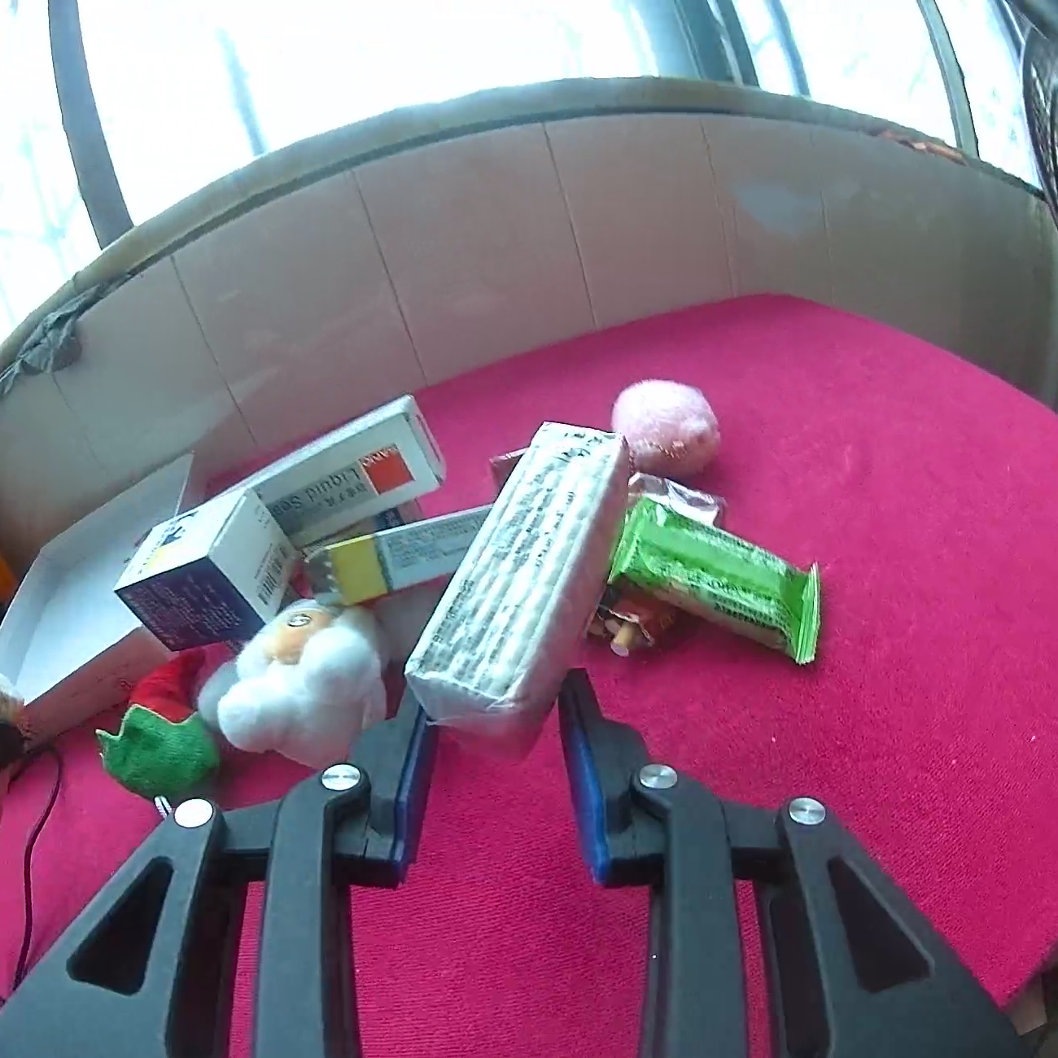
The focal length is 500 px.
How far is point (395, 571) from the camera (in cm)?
17.1
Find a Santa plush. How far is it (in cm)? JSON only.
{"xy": [302, 676], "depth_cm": 15.6}
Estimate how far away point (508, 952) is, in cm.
11.7
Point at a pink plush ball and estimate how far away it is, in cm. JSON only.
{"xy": [664, 428], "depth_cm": 24.9}
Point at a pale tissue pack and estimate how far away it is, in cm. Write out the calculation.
Pixel: (530, 562)
Edges: (469, 549), (593, 611)
Size in the image = sqrt((593 - 469)**2 + (611 - 549)**2) = 139 px
True size ~ 2.9 cm
Distance from the camera = focal length * true size / size in the image = 500 * 2.9 / 139 = 10.4 cm
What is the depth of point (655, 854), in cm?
6.3
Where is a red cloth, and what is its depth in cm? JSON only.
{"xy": [872, 505], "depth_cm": 21.1}
